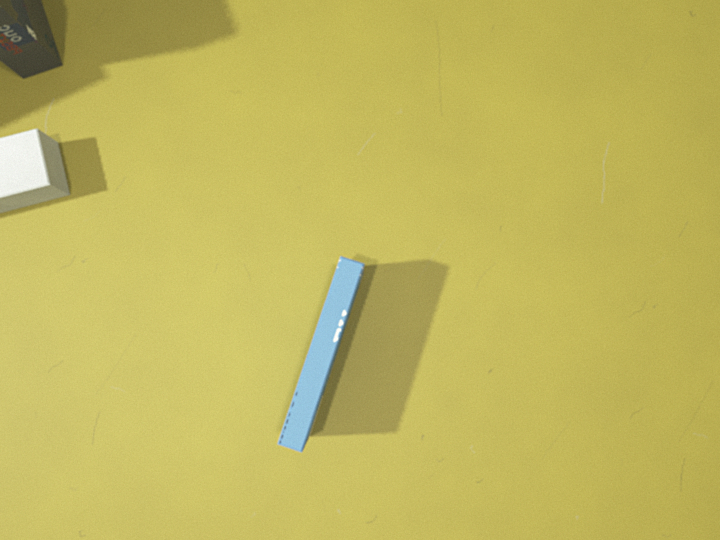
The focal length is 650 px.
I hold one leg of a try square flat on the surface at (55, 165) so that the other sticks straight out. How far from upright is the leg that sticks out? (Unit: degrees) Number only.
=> 90
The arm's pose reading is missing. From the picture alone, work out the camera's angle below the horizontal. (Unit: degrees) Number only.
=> 84
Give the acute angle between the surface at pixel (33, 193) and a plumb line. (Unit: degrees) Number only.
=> 2
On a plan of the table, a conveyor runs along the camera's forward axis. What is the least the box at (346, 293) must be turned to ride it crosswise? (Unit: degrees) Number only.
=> 72
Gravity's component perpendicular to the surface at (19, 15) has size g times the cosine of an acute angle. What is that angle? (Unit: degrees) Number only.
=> 90
